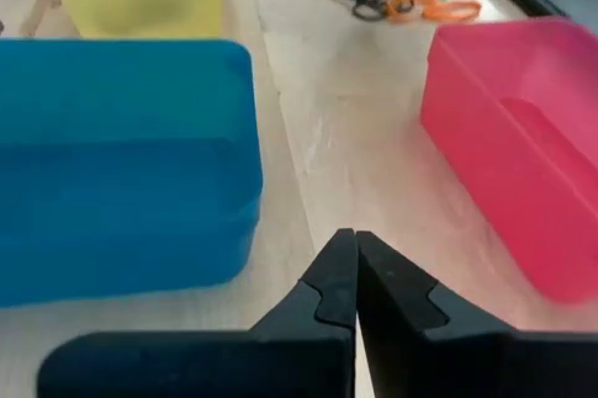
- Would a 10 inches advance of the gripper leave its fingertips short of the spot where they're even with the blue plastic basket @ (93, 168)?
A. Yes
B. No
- B
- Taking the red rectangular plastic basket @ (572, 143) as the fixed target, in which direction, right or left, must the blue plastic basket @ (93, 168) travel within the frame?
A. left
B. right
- B
